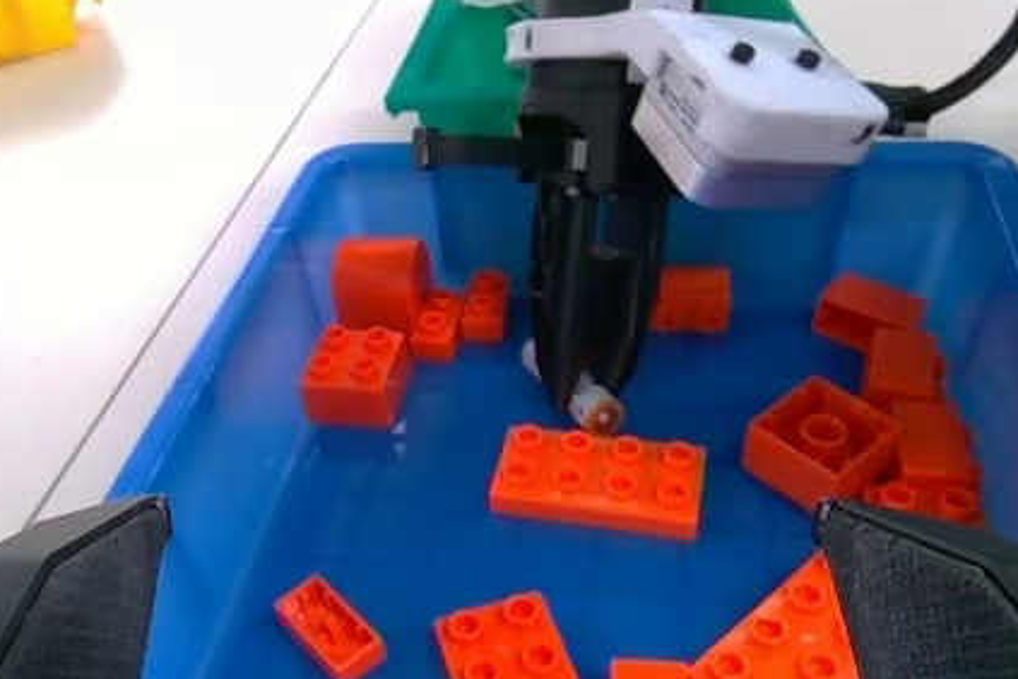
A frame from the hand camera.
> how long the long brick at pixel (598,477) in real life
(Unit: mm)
approx. 60 mm
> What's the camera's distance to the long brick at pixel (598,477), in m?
approx. 0.283 m
